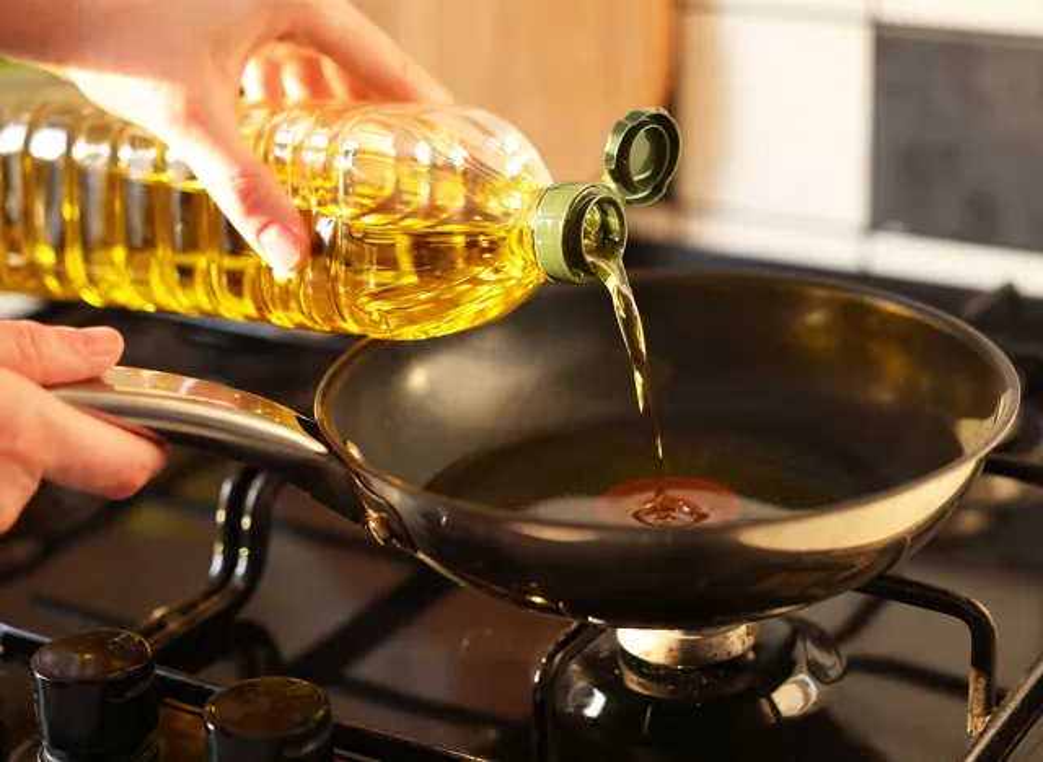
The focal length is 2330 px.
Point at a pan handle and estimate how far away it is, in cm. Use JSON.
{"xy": [220, 429], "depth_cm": 77.2}
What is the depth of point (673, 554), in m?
0.688
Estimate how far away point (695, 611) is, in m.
0.708
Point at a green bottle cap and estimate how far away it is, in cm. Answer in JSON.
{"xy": [603, 202], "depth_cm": 79.6}
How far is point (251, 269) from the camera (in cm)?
90.6
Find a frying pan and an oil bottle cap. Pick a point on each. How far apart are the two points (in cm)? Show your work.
Frying pan: pixel (722, 401), depth ≈ 90.9 cm
Oil bottle cap: pixel (577, 230), depth ≈ 78.3 cm
Difference across the image ≈ 8.4 cm
Depth difference = 90.9 − 78.3 = 12.6 cm
Straight-line distance = √(difference across the image² + depth difference²) = √(8.4² + 12.6²) = 15.1 cm
